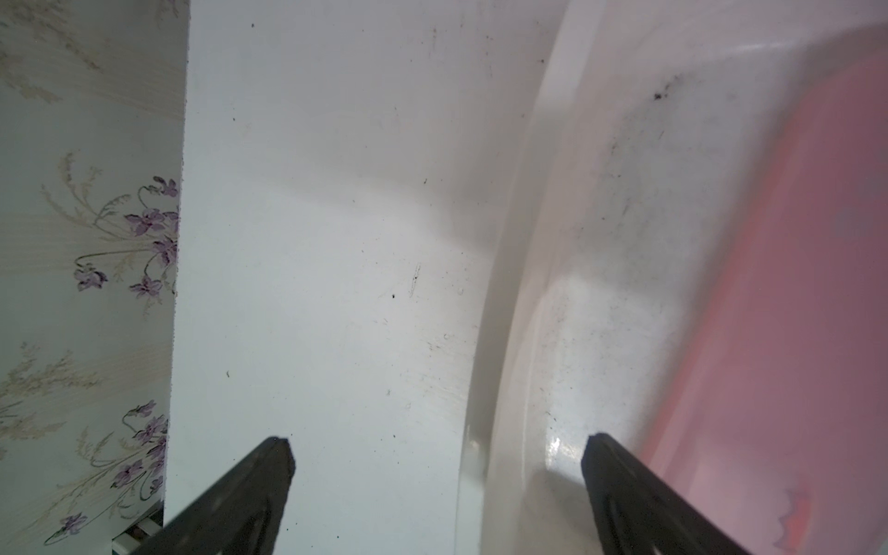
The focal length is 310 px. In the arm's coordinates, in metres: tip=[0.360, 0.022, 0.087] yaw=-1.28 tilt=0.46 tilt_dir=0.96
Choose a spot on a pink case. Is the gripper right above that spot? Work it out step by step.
Pink case: pixel (792, 288)
Where the gripper would land: (482, 355)
Gap right in the picture ≈ 0.128 m
Gap up in the picture ≈ 0.041 m
Picture right, in the arm's axes = (cos(yaw), sin(yaw)) = (cos(-1.28), sin(-1.28)) = (0.287, -0.958)
Picture up, in the arm's axes = (-sin(yaw), cos(yaw)) = (0.958, 0.287)
Move = gap right · picture right + gap up · picture up = 0.128 · (0.287, -0.958) + 0.041 · (0.958, 0.287) = (0.076, -0.111) m
New position = tip + move = (0.360, 0.022) + (0.076, -0.111) = (0.436, -0.089) m
Length of the move = √(0.076² + (-0.111)²) = 0.135 m
Lined up (within 0.02 m)? 0.135 ≥ 0.02, so no
